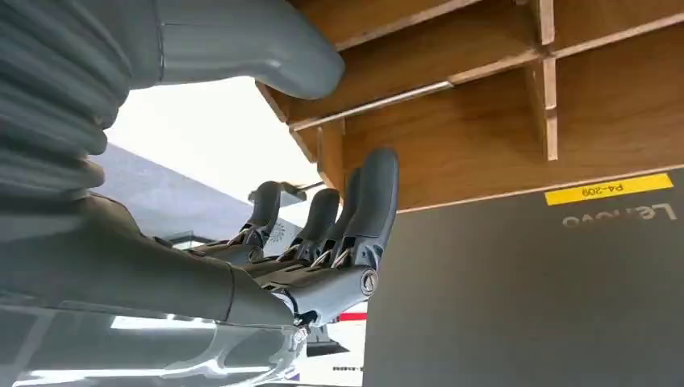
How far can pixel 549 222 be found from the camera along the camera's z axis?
25.3cm

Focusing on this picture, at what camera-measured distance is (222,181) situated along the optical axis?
474mm

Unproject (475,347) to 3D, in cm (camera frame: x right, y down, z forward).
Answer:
(8.7, 9.9, 22.8)

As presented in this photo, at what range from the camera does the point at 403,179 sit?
17.7 cm

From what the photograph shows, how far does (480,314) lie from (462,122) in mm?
138

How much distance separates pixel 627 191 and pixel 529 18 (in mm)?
189

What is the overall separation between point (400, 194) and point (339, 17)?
86 mm

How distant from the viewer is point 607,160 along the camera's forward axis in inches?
5.54

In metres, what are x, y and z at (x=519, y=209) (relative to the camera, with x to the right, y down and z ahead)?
(0.138, 0.010, 0.270)

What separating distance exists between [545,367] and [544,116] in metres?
0.155

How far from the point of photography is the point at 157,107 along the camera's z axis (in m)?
0.313

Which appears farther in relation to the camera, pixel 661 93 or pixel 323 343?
pixel 323 343

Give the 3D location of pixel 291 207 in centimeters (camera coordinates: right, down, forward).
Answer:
(-8.3, 1.8, 56.6)

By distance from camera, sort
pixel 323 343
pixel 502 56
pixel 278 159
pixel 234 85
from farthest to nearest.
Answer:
1. pixel 323 343
2. pixel 278 159
3. pixel 234 85
4. pixel 502 56

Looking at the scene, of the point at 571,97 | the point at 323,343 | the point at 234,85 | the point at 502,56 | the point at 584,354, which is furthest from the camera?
the point at 323,343

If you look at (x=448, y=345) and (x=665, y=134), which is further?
(x=448, y=345)

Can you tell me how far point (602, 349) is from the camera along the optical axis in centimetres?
19.7

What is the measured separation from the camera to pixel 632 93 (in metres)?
0.146

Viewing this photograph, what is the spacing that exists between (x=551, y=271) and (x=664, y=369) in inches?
2.81

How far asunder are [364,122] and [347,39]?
0.080 m

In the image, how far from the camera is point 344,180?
0.189 meters

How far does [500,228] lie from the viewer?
26.8 centimetres
